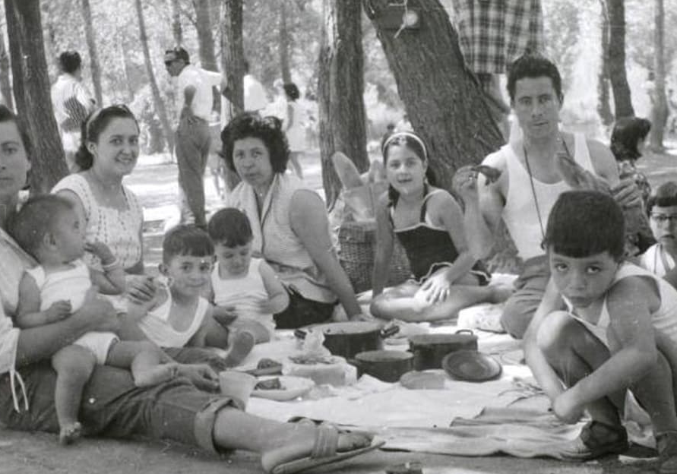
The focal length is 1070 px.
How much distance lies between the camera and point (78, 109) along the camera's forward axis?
12.2 metres

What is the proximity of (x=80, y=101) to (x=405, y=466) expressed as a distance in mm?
9442

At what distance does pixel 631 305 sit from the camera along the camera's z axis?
3.52 metres

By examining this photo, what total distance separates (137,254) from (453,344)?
1741mm

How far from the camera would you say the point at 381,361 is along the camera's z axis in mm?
4996

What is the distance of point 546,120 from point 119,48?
130 ft

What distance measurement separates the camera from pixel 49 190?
1268 cm

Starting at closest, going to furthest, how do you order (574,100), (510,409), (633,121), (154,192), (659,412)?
(659,412)
(510,409)
(633,121)
(154,192)
(574,100)

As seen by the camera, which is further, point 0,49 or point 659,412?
point 0,49

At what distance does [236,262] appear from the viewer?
5.90 metres

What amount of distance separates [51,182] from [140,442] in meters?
9.33

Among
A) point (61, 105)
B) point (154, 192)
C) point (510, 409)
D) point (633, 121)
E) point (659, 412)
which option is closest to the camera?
point (659, 412)

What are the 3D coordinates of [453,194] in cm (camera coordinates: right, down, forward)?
(87, -32, 802)

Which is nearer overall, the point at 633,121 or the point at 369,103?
the point at 633,121

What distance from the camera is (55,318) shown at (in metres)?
4.16

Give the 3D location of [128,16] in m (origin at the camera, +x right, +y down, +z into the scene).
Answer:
(-8.03, -8.46, 41.04)

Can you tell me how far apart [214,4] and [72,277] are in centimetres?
2330

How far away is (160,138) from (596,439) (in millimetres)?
42705

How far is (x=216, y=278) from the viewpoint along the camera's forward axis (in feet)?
19.8

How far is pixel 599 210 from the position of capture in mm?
3540

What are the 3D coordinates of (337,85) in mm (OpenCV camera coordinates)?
(-7, -1489, 10480)

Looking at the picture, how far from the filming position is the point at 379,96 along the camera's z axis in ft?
153

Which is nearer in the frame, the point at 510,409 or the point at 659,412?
the point at 659,412
